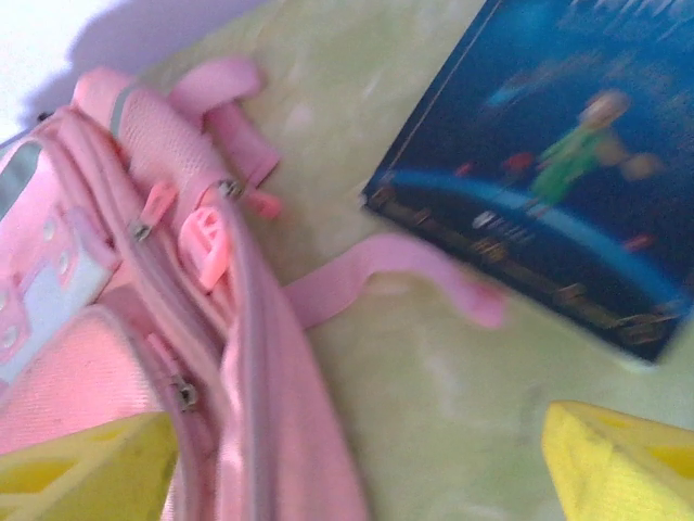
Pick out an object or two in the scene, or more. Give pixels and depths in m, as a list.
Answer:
- blue picture book [553,163]: 0.176 m
- loose pink strap [377,253]: 0.215 m

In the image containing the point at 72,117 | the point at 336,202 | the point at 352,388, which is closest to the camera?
the point at 352,388

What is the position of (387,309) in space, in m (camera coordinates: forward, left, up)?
(0.206, -0.018, -0.024)

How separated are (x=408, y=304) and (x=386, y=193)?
56mm

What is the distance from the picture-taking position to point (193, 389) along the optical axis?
0.185 meters

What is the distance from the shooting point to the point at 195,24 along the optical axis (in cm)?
34.8

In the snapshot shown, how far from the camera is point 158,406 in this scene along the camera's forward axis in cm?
17.7

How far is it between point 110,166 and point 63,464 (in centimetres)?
22.0

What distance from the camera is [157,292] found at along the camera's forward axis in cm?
20.6

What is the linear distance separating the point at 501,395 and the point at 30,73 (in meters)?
0.467

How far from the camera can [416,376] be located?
19.2cm

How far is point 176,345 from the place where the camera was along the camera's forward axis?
195 mm

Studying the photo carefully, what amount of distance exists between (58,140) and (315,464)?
0.938 ft

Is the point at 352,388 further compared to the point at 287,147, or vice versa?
the point at 287,147

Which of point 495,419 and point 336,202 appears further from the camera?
point 336,202

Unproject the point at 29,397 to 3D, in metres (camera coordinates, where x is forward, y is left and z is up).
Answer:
(0.219, 0.168, -0.072)

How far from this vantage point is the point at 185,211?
0.213 m

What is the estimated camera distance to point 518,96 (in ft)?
0.631
